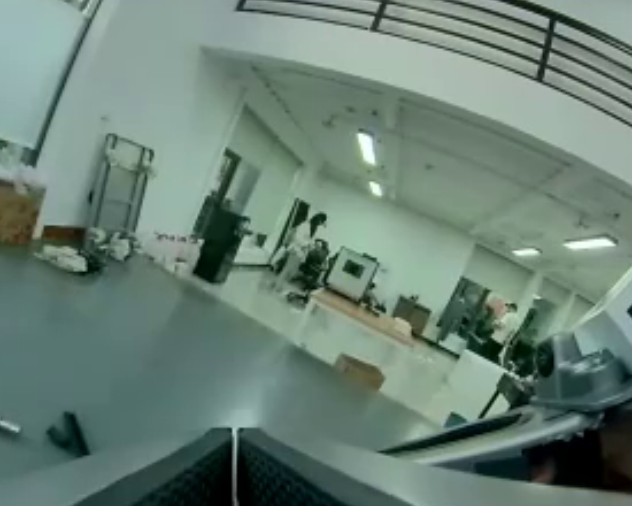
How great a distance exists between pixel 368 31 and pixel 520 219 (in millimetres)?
4024

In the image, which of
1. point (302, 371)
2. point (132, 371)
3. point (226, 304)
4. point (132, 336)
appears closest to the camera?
point (132, 371)

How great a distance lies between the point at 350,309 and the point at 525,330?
638.8cm

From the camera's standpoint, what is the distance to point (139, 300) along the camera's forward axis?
2246mm

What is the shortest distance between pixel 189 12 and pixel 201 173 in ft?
6.40

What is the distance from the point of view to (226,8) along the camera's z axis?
10.892 ft

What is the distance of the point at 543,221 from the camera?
5017 millimetres

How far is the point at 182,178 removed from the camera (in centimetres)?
391.5

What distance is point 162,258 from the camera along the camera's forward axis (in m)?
3.54

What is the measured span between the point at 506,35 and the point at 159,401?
3.82 m

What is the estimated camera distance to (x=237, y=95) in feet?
13.98

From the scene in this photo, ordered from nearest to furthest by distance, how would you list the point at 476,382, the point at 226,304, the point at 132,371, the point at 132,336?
the point at 132,371, the point at 132,336, the point at 226,304, the point at 476,382

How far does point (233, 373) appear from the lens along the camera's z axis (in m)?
1.92

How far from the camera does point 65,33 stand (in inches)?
81.75

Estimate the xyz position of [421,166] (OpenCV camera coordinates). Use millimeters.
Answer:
(1620, -1293, 5313)

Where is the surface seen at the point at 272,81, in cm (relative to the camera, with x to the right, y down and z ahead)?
(-50.8, -230.5, 441.4)

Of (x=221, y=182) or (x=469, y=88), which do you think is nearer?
(x=469, y=88)

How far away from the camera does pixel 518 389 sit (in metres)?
2.62

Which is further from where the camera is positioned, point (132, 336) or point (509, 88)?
point (509, 88)

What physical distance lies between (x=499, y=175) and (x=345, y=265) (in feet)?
7.74

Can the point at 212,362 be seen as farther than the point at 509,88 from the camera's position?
No

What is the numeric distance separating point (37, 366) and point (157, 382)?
0.55m

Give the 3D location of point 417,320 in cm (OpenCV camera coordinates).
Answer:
(223.5, 145.8, 768.3)
